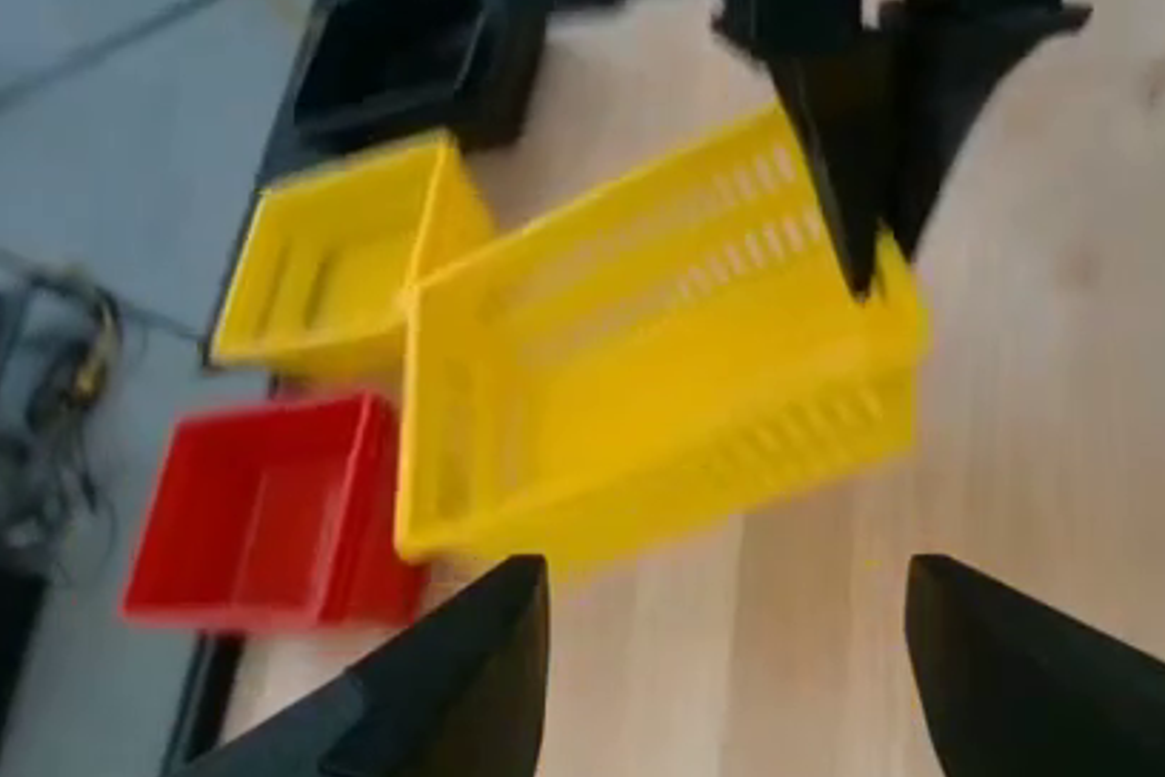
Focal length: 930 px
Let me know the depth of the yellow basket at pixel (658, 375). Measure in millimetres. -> It's 314 mm away.
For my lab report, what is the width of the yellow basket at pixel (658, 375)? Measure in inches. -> 5.9 in wide.
